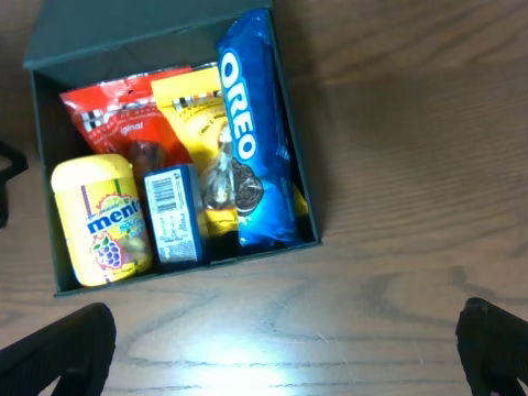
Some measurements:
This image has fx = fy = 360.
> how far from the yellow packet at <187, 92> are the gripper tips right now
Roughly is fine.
About 25 cm.
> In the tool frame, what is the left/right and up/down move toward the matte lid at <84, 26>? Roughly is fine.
Left 16 cm and up 8 cm.
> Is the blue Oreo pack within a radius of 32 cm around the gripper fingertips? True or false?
True.
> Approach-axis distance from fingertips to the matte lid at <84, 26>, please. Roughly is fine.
About 24 cm.
